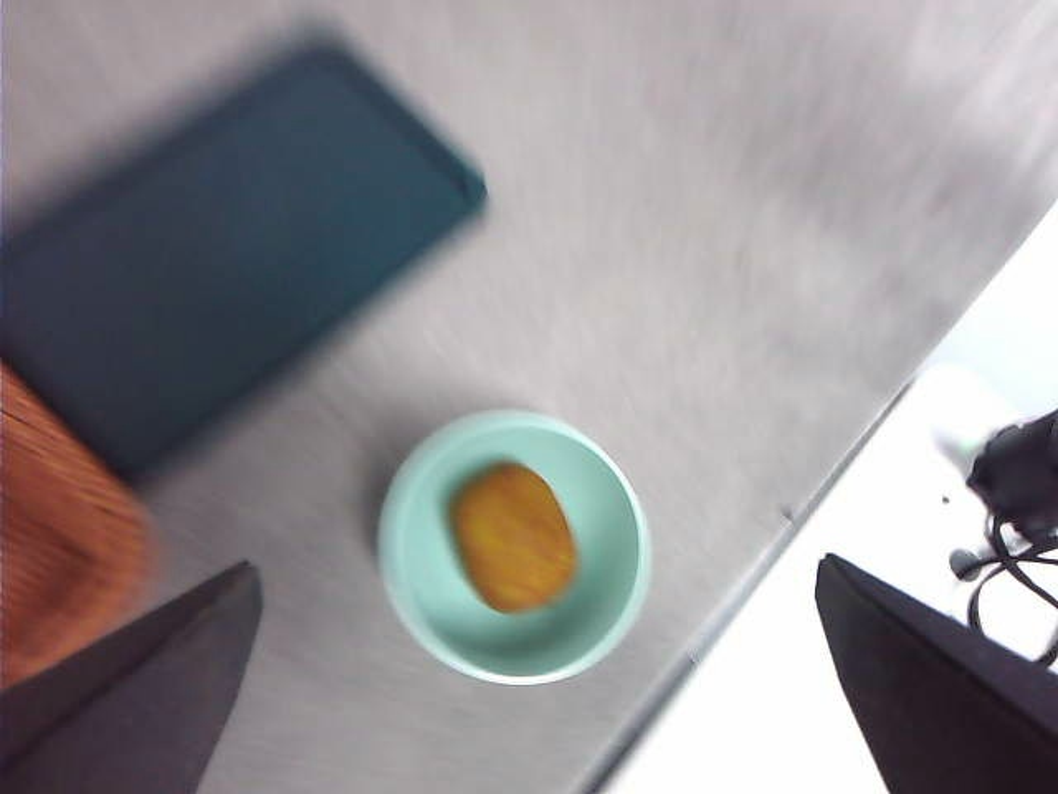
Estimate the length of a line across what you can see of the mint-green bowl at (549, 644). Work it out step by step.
True span ≈ 12.6 cm
Edges: (514, 412), (514, 683)
Span in pixels = 683 - 412 = 271 px
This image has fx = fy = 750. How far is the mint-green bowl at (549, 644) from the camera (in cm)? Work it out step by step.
Distance from the camera = focal length · true span / span in pixels = 750 · 12.6 / 271 = 34.9 cm
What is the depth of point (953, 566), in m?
0.428
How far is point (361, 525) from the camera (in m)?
0.392
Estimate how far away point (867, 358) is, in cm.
47.4
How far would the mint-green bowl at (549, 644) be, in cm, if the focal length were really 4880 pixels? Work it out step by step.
Distance from the camera = focal length · true span / span in pixels = 4880 · 12.6 / 271 = 226.9 cm
